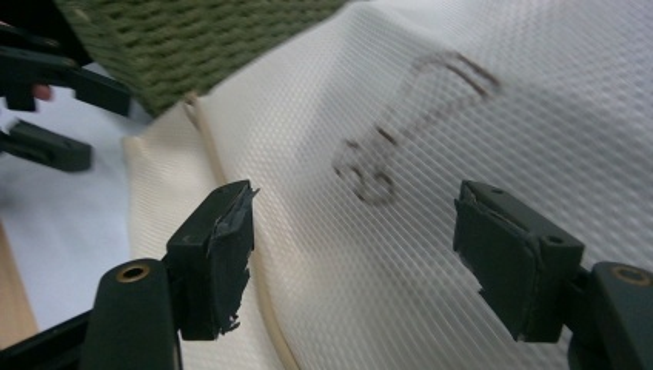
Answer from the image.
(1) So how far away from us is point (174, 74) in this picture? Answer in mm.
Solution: 300 millimeters
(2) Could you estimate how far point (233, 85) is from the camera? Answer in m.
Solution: 0.304 meters
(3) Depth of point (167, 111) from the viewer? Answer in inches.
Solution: 12.2 inches
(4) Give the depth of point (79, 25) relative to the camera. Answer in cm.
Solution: 35.6 centimeters
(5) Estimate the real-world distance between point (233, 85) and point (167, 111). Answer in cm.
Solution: 6.8 centimeters
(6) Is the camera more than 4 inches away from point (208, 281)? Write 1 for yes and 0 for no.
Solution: 0
